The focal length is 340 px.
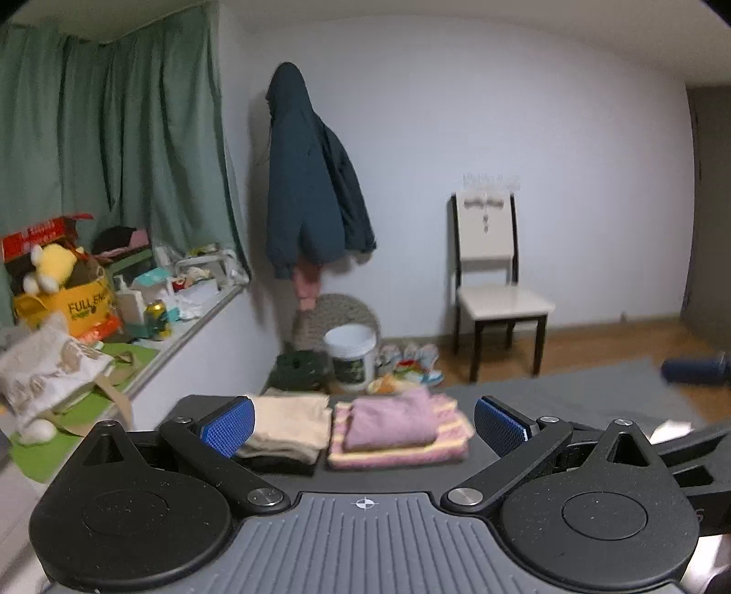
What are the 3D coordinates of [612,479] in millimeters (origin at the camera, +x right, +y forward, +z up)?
(59, 56, -39)

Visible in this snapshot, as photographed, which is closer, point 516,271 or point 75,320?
point 75,320

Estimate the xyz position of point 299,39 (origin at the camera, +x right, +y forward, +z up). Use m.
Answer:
(-0.369, 1.416, 1.550)

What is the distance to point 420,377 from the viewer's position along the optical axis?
1.676m

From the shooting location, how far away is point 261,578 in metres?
0.039

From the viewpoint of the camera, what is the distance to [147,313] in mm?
844

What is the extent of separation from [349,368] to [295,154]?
1016mm

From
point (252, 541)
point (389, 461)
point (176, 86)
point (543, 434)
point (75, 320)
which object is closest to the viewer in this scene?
point (252, 541)

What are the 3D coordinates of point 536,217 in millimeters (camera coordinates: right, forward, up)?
(999, 1718, 556)

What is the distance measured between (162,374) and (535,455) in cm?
97.0

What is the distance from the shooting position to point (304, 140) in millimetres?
1277

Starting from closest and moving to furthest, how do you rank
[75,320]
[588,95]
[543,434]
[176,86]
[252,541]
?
[252,541], [543,434], [75,320], [176,86], [588,95]

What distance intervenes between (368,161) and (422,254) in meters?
0.592

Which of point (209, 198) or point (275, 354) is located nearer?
point (209, 198)

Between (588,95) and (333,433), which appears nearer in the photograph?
(333,433)

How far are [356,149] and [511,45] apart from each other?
1.179 metres

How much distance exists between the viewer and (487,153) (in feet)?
5.321

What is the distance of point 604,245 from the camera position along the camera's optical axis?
5.672 feet

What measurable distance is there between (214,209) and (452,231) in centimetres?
122.6

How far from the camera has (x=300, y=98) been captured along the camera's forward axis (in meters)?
1.288

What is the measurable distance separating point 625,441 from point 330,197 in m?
1.496

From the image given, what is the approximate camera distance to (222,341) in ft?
4.000

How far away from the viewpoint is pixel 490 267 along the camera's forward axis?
1808 mm
